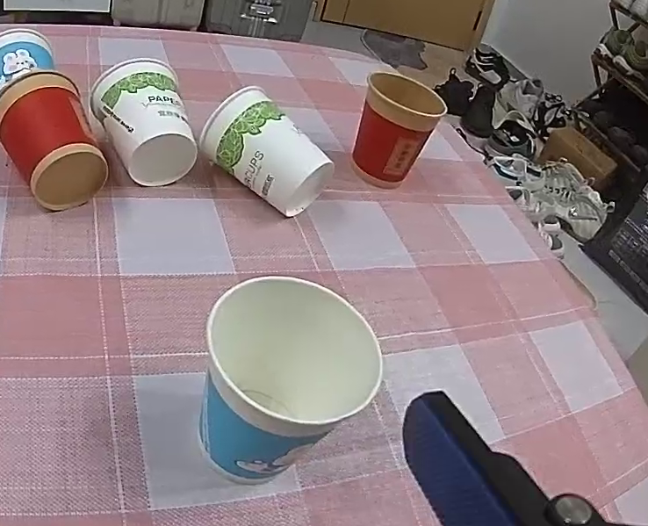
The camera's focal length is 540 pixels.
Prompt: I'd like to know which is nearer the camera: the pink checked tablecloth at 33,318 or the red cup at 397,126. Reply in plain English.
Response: The pink checked tablecloth sits closer.

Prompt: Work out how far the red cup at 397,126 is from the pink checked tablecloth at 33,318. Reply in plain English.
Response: About 13 in apart.

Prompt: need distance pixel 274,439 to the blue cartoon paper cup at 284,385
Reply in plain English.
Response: It's about 2 in.

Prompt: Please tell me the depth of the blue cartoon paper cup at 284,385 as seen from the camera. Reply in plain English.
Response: Around 10 in.

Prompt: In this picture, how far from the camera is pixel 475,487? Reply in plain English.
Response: The camera is 4 in from pixel 475,487.

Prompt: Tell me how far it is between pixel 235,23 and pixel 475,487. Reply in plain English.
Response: 70 in or so.

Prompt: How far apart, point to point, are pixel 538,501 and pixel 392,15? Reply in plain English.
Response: My estimate is 104 in.

